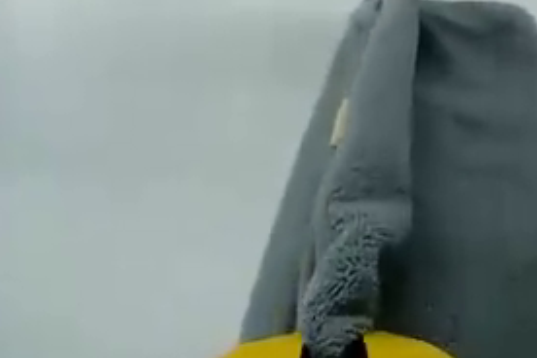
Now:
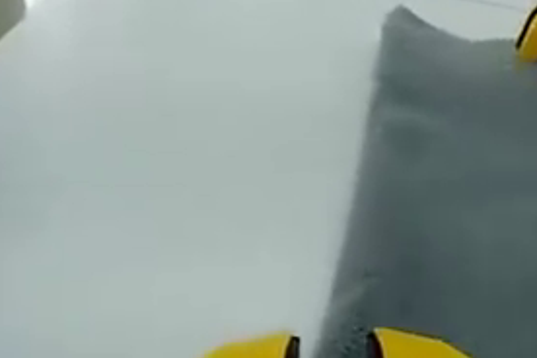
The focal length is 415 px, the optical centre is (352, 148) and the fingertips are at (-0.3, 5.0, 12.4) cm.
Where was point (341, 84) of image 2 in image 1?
[312, 52]
